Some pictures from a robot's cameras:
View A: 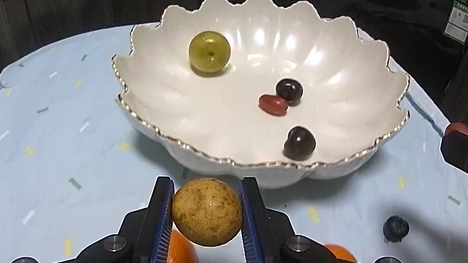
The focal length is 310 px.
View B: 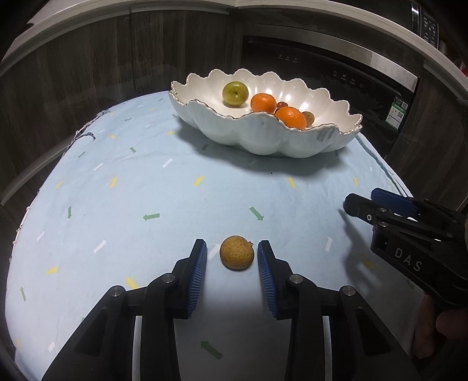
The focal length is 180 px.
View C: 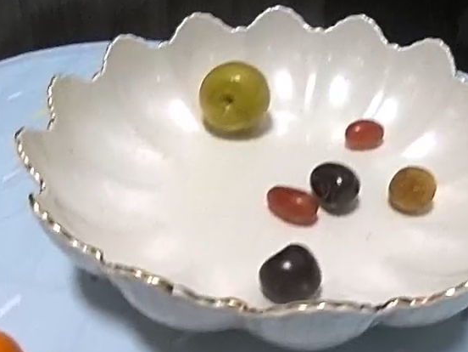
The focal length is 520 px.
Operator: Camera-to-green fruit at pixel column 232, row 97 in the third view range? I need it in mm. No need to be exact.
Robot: 330
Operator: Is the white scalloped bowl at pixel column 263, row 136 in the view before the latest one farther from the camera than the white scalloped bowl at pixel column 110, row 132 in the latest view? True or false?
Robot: false
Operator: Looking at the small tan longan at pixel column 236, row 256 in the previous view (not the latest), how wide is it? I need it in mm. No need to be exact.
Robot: 23
